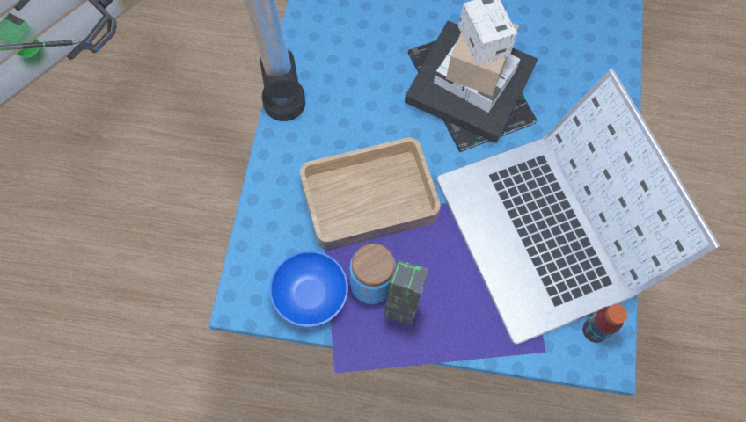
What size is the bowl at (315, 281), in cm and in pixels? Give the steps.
True size: about 12.8 cm
Opposite edges: (281, 316), (336, 261)
Apparent size = sqrt((336 - 281)^2 + (316 - 261)^2) = 78 px
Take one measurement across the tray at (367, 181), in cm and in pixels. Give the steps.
True size: about 16.4 cm
Opposite edges: (359, 149), (382, 237)
Apparent size = sqrt((382 - 359)^2 + (237 - 149)^2) = 91 px
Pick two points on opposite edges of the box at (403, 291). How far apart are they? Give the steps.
True size: about 4.7 cm
Opposite edges: (389, 287), (419, 297)
Apparent size = sqrt((419 - 389)^2 + (297 - 287)^2) = 32 px
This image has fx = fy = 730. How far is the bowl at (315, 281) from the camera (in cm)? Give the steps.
Depth = focal length * true size / apparent size = 730 * 12.8 / 78 = 119.8 cm
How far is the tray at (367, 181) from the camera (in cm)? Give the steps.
Depth = focal length * true size / apparent size = 730 * 16.4 / 91 = 131.6 cm
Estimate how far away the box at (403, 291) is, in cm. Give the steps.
Depth = focal length * true size / apparent size = 730 * 4.7 / 32 = 107.2 cm
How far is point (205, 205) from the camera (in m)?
2.277
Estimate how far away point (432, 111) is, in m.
1.358
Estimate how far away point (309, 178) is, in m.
1.325
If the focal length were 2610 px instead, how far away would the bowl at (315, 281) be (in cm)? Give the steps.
Depth = focal length * true size / apparent size = 2610 * 12.8 / 78 = 428.3 cm
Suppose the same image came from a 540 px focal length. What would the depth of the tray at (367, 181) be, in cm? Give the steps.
Depth = focal length * true size / apparent size = 540 * 16.4 / 91 = 97.3 cm
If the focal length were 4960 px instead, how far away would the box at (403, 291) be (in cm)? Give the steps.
Depth = focal length * true size / apparent size = 4960 * 4.7 / 32 = 728.5 cm
